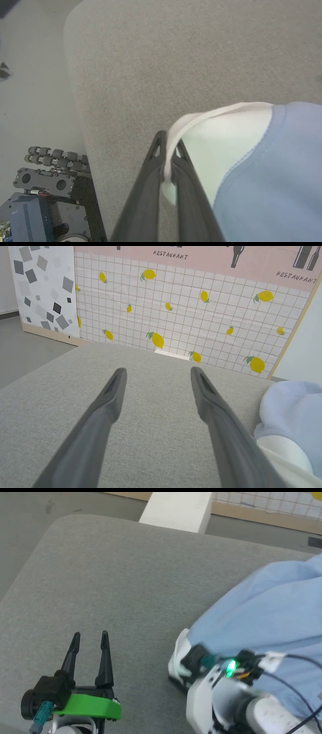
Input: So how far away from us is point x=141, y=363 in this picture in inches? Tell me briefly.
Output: 17.1 inches.
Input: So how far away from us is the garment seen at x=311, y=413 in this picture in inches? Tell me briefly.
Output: 11.7 inches.
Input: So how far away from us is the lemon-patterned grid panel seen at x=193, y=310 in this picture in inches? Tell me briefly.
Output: 35.3 inches.
